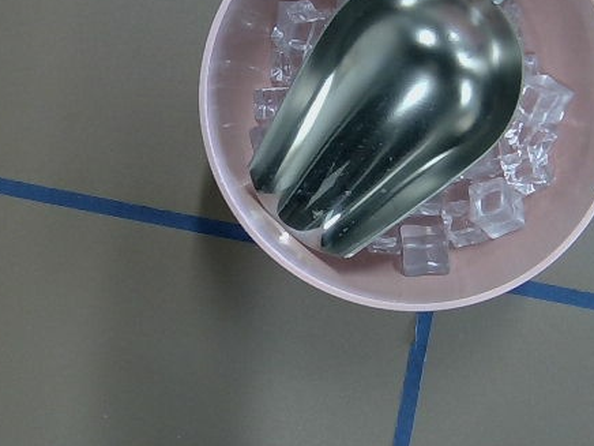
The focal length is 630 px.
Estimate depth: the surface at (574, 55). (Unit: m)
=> 0.325 m
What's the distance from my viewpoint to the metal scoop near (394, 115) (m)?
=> 0.308 m
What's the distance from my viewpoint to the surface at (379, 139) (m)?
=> 0.312 m
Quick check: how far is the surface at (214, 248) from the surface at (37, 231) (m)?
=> 0.110 m
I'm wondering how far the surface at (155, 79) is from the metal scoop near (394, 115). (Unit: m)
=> 0.162 m
